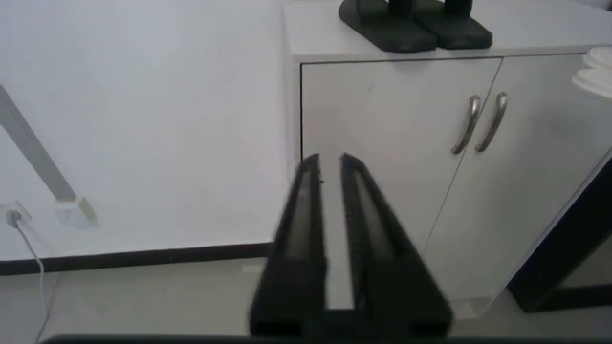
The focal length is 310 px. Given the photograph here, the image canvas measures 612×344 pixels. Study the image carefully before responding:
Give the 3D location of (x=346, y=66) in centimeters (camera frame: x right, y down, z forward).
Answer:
(4.5, -11.5, 32.3)

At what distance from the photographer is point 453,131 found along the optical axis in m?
0.401

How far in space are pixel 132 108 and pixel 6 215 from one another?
460 mm

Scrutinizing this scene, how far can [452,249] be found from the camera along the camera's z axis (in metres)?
0.588

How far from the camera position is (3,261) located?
843 mm

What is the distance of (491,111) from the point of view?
15.35 inches

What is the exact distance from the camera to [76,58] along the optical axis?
544mm

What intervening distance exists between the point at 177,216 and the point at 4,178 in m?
0.371

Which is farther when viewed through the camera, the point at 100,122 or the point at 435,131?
the point at 100,122

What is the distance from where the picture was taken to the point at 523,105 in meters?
0.390

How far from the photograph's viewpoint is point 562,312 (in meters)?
0.885

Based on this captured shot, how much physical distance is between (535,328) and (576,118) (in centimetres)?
71.7

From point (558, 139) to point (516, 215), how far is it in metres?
0.158

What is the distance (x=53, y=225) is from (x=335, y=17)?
0.847 m

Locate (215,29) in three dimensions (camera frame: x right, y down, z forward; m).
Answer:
(-0.155, -0.258, 0.540)

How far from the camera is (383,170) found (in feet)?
1.406

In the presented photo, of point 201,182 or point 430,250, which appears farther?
point 201,182

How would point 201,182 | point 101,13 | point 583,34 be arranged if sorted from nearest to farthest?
point 583,34 < point 101,13 < point 201,182

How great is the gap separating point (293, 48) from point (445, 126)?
217mm

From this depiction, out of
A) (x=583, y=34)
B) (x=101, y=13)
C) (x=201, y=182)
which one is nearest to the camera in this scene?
(x=583, y=34)

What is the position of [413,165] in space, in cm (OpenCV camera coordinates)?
(15.3, -1.4, 43.2)

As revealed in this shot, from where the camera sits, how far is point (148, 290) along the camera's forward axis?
86.3 cm
